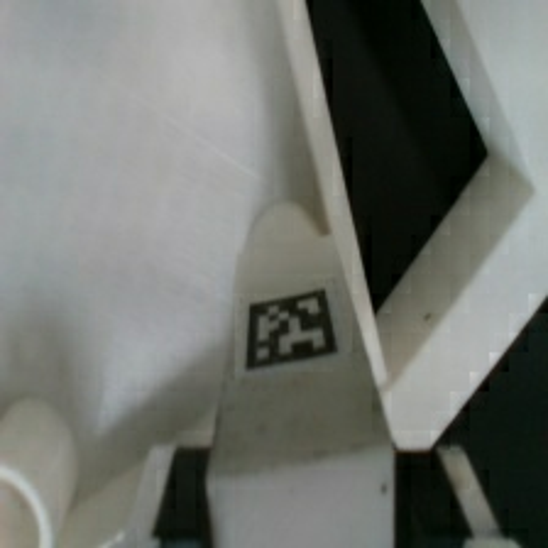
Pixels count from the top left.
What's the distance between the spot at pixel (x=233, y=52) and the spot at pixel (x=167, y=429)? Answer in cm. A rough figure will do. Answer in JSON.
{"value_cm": 8}
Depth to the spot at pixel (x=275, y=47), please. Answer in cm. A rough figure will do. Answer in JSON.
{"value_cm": 13}
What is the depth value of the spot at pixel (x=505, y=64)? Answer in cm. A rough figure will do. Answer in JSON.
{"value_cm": 11}
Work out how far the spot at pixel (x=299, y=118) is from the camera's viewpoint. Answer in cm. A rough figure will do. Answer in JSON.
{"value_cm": 14}
